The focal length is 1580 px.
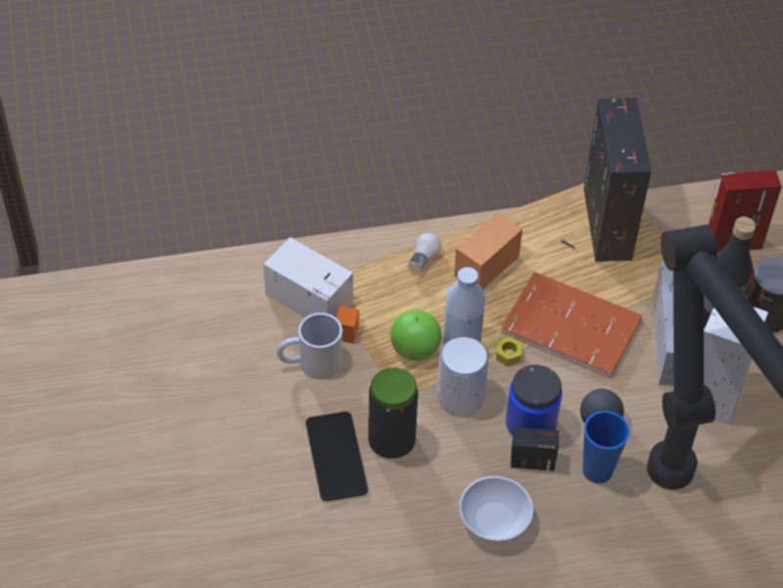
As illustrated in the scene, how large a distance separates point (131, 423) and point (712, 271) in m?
0.906

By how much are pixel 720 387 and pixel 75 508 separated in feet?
3.185

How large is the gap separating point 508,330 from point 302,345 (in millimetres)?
335

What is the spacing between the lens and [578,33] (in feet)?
14.127

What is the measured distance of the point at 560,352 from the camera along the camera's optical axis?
2475 mm

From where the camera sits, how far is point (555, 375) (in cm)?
233.4

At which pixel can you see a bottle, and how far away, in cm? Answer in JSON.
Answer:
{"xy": [464, 308], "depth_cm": 238.1}

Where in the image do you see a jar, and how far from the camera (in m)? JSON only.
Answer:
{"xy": [392, 413], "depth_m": 2.264}

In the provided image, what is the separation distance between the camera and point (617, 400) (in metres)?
2.365

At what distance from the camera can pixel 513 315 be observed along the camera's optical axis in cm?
251.8

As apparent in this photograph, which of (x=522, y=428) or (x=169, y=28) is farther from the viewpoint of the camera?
(x=169, y=28)

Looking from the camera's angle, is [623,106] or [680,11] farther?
[680,11]

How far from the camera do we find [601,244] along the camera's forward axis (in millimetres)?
2574

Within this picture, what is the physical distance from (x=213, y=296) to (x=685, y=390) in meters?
0.794

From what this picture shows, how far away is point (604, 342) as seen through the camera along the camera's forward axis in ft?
8.161

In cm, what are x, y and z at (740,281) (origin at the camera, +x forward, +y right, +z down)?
(242.1, 53.6, -1.9)

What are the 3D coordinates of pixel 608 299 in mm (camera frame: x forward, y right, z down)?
(2561, 352, 9)

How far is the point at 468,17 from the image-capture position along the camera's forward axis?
4340 mm

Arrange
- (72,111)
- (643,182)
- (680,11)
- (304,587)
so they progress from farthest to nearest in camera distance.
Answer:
(680,11) > (72,111) > (643,182) > (304,587)
